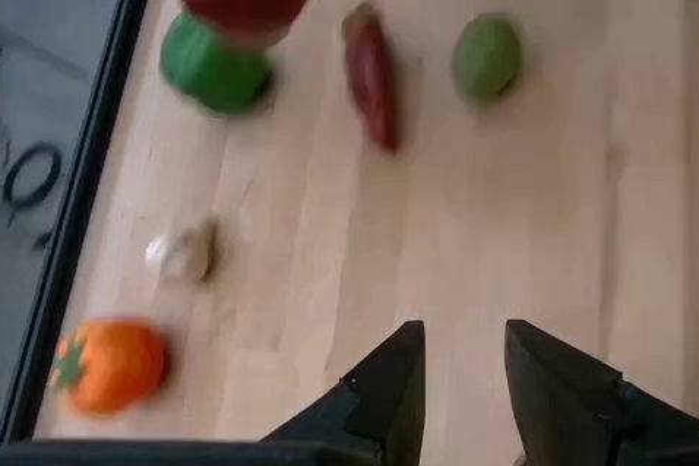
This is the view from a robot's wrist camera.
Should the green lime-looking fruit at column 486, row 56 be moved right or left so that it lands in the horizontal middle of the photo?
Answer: left
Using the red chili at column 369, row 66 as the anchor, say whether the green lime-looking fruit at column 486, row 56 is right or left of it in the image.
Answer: right
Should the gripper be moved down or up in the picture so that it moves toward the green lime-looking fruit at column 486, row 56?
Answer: up
